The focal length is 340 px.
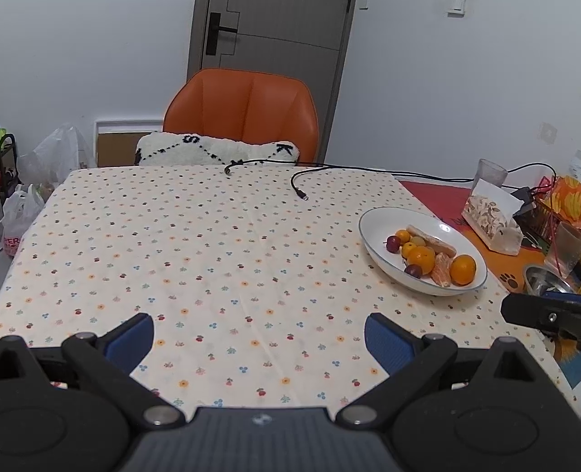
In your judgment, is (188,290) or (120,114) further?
(120,114)

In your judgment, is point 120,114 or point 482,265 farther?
point 120,114

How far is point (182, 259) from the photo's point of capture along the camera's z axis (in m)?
0.393

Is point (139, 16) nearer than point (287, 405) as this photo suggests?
No

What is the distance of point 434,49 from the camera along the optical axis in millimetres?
1144

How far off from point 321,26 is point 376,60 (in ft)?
1.332

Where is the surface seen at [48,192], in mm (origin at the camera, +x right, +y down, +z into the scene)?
(-1145, -210, 1298)

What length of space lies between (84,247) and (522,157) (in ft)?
3.737

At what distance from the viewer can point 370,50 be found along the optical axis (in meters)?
1.543

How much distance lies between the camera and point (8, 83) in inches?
46.53

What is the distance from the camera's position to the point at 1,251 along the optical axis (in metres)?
1.250

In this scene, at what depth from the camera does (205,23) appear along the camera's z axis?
4.707ft

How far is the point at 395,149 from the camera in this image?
146.8 centimetres

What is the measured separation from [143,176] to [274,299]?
36.4cm

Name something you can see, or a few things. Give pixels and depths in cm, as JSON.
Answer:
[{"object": "rack", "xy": [3, 149], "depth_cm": 122.5}, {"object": "white bowl", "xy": [383, 224], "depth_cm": 51.6}, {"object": "orange chair", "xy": [242, 115], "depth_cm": 101.5}]

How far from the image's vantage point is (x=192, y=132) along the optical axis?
0.969m

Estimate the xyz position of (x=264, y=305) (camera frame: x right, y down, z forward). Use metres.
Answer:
(-0.027, 0.074, 0.356)

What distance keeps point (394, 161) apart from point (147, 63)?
52.11 inches
